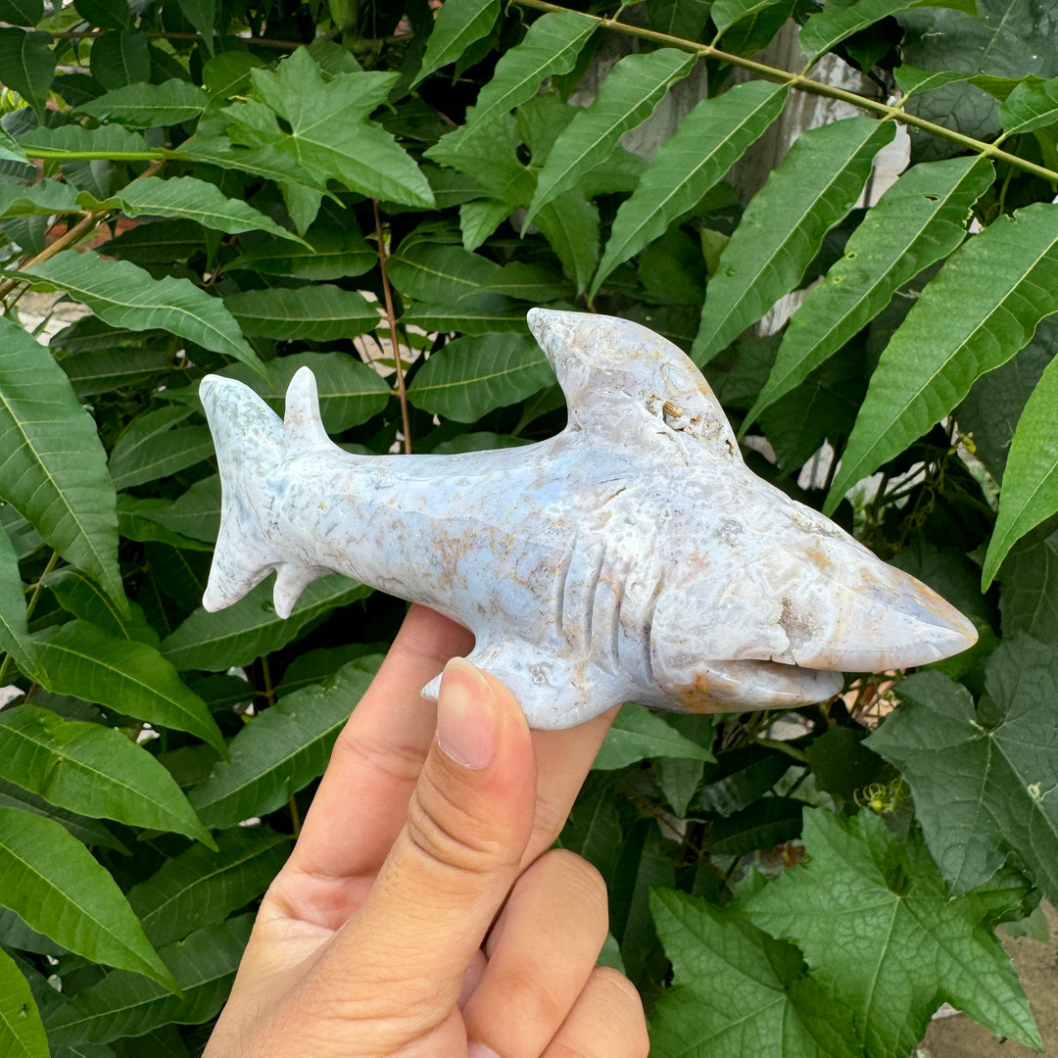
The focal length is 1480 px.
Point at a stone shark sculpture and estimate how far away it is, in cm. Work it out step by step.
Pixel: (581, 542)
Edges: (221, 467), (973, 626)
Size in the image = sqrt((973 - 221)**2 + (626 - 467)**2) = 769 px
Real size ~ 17.9 cm
Distance = focal length * real size / size in the image = 1480 * 17.9 / 769 = 34.4 cm
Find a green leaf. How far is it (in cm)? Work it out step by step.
Pixel: (877, 265)
Edges: (742, 426), (975, 158)
Size in the image = sqrt((975 - 742)**2 + (426 - 158)**2) = 355 px
Real size ~ 9.0 cm
Distance = focal length * real size / size in the image = 1480 * 9.0 / 355 = 37.5 cm
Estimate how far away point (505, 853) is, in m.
0.339
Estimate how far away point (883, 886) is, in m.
0.439
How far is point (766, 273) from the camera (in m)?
0.382
